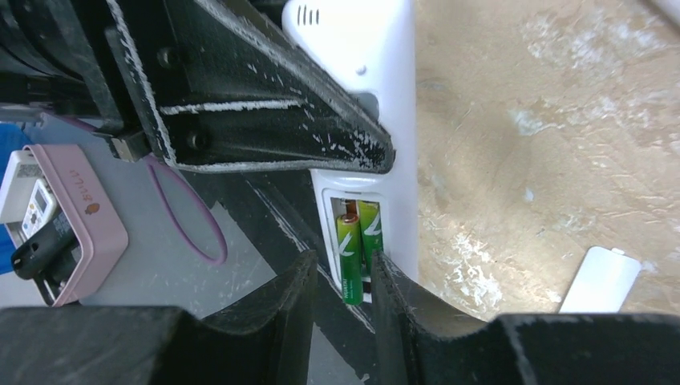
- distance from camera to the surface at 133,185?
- I'd say 45.1 cm.
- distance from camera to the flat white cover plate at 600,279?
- I'd say 21.3 cm.
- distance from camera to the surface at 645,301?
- I'd say 20.7 cm.
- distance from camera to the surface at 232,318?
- I'd say 7.3 cm.
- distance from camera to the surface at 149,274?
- I'd say 46.6 cm.
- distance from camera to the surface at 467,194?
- I'd say 24.7 cm.
